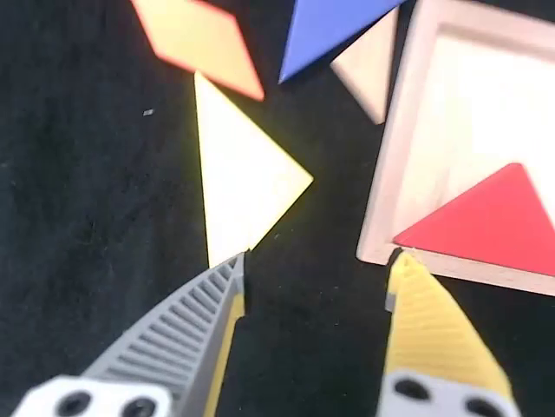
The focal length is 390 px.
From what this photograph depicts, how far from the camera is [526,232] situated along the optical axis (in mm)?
181

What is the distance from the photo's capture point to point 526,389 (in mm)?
204

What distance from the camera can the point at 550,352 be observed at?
201 millimetres

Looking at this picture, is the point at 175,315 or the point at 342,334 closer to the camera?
the point at 175,315

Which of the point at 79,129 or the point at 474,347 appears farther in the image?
the point at 79,129

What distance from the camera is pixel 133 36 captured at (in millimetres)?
168

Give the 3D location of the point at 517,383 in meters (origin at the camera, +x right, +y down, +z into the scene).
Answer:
(0.128, 0.093, 0.203)

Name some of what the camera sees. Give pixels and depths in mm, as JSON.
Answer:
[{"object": "small tan triangle", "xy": [368, 69], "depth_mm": 171}, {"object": "yellow triangle", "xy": [243, 178], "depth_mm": 178}, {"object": "orange parallelogram", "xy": [195, 39], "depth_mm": 167}, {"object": "dark blue triangle", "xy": [334, 30], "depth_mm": 166}]

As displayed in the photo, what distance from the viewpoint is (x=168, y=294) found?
18.3cm

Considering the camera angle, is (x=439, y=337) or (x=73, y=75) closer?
(x=439, y=337)

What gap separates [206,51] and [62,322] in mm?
138

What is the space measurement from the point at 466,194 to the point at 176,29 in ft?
0.481

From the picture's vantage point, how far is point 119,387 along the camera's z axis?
7.2 centimetres

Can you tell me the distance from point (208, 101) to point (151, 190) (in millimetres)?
47

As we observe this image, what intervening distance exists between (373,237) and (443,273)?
0.123 feet

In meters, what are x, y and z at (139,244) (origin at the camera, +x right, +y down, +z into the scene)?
(-0.059, 0.019, 0.179)

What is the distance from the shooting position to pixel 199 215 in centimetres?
18.0

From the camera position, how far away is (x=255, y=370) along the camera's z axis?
19.2cm
